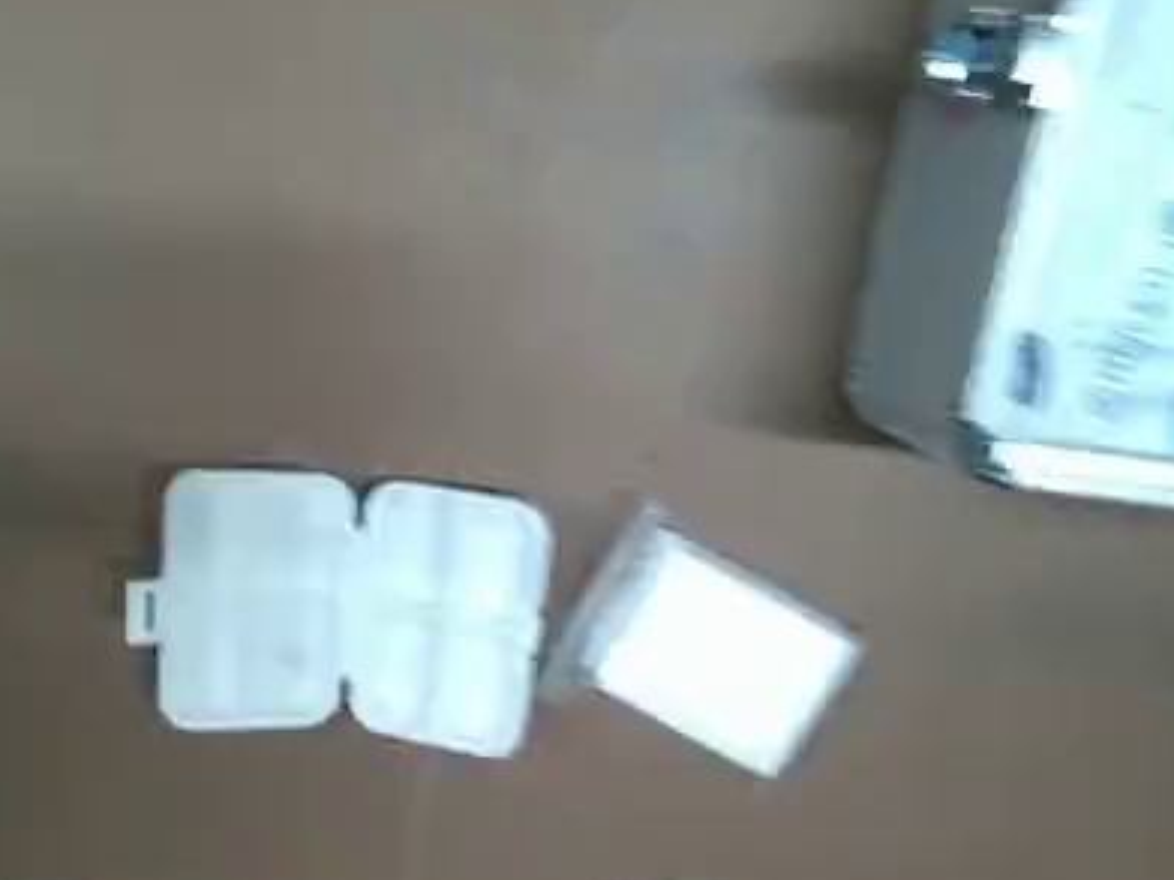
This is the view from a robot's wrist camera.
<question>To crop the triangular bandage out of this picture while leaving the medical kit in, which edge, left or right, should the crop come from? Answer in JSON.</question>
<answer>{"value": "left"}</answer>
<question>Which side of the photo, bottom or top, should a crop start from so that the triangular bandage disappears before the medical kit? Answer in JSON.</question>
<answer>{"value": "bottom"}</answer>
<question>To put the triangular bandage on the opposite side of the medical kit in the camera's view, should it be moved right or left? Answer in JSON.</question>
<answer>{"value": "right"}</answer>
<question>The medicine box at (250, 608) would fall on which page of a book spread, right or left, if the image is printed as-is? Answer in JSON.</question>
<answer>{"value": "left"}</answer>
